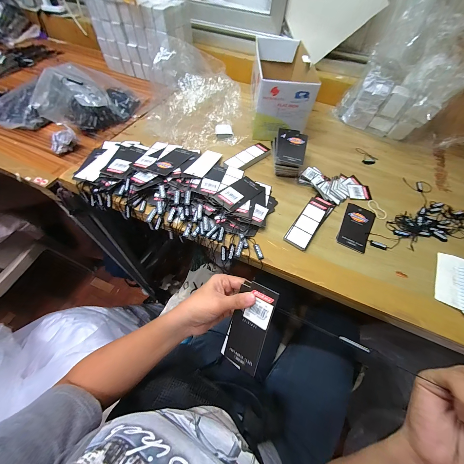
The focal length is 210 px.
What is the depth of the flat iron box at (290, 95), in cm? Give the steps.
Opposite edges: (270, 36), (270, 141)
Physical span ~ 27.5 cm
Span in the image = 141 - 36 = 105 px
Distance = focal length * physical span / span in the image = 210 * 27.5 / 105 = 55.0 cm
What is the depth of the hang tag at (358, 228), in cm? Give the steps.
Opposite edges: (363, 208), (349, 248)
Physical span ~ 7.9 cm
Span in the image = sqrt((363 - 349)**2 + (248 - 208)**2) = 42 px
Distance = focal length * physical span / span in the image = 210 * 7.9 / 42 = 39.5 cm
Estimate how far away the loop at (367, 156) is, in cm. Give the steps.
Opposite edges: (355, 149), (375, 163)
Physical span ~ 6.1 cm
Span in the image = sqrt((375 - 355)**2 + (163 - 149)**2) = 24 px
Distance = focal length * physical span / span in the image = 210 * 6.1 / 24 = 53.4 cm
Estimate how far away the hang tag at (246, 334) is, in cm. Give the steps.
Opposite edges: (261, 285), (236, 367)
Physical span ~ 11.2 cm
Span in the image = sqrt((261 - 236)**2 + (367 - 285)**2) = 86 px
Distance = focal length * physical span / span in the image = 210 * 11.2 / 86 = 27.3 cm
